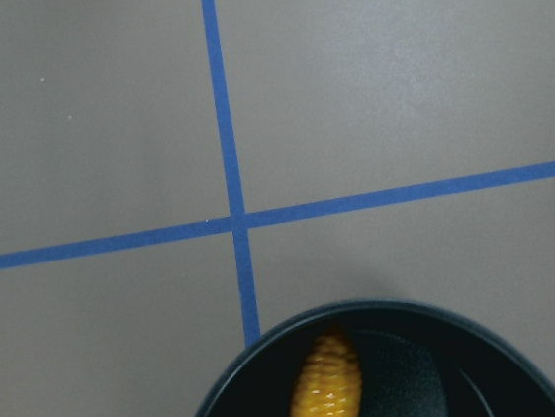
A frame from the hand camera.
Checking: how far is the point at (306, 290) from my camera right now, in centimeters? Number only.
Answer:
28.6
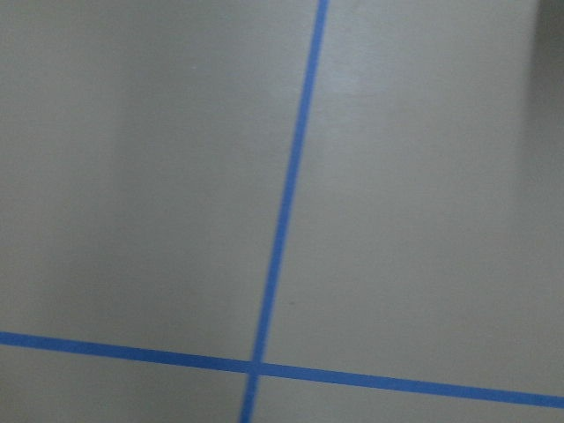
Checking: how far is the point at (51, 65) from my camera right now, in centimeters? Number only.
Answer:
35.9
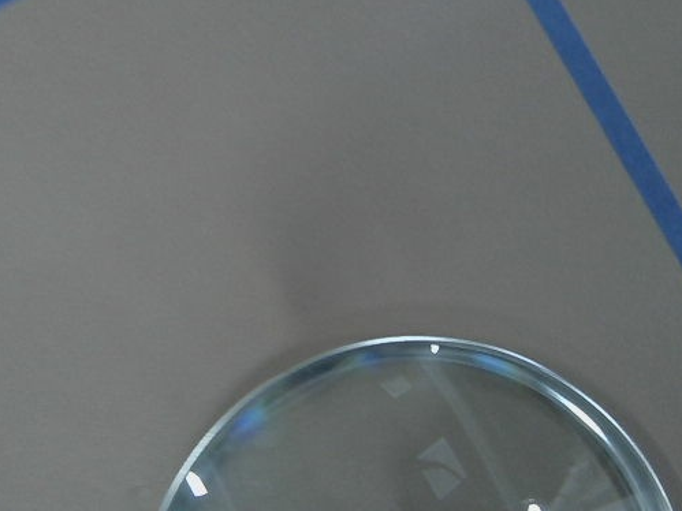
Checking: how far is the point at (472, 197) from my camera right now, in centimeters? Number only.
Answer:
22.2
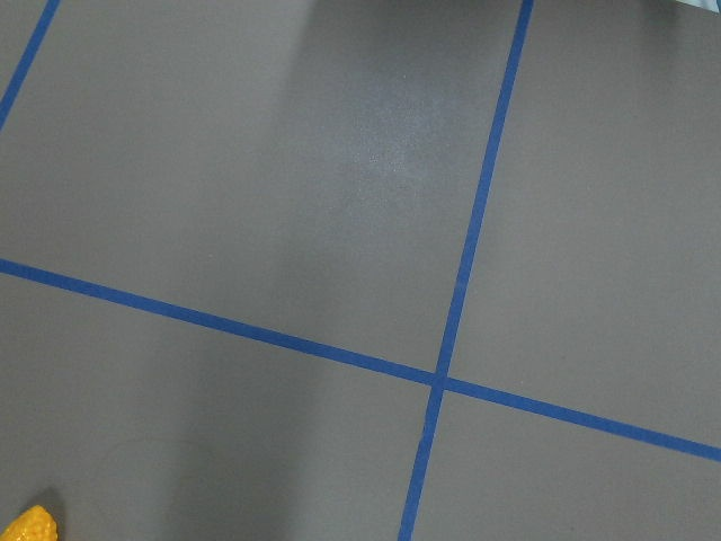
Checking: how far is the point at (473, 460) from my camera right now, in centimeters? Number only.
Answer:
40.0
